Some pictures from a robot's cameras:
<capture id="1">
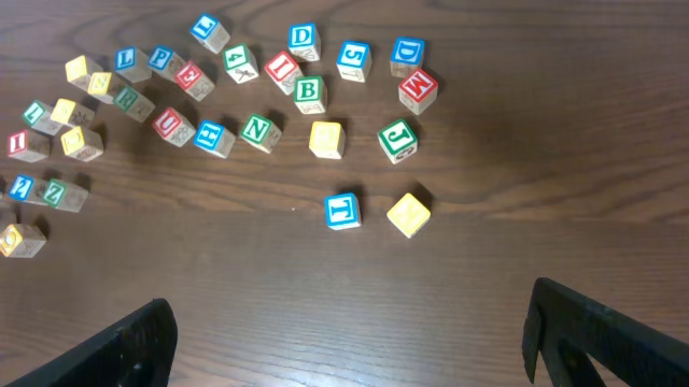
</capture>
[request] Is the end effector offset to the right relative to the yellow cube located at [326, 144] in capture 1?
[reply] yes
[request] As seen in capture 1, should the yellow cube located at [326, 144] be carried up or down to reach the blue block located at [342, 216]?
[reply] down
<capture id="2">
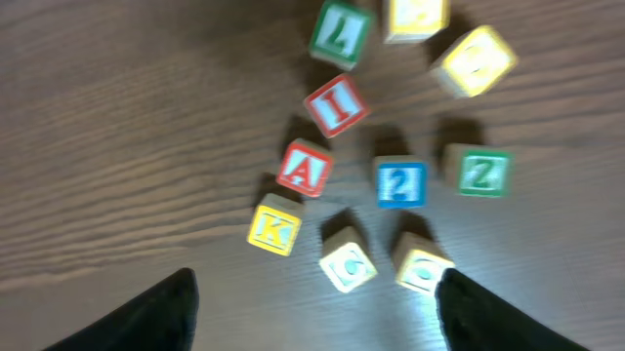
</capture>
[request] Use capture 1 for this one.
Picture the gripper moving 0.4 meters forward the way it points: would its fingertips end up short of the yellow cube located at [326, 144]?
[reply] no
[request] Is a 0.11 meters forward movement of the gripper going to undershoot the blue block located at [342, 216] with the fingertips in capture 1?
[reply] yes
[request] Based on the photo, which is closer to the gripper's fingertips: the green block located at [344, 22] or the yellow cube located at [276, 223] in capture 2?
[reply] the yellow cube
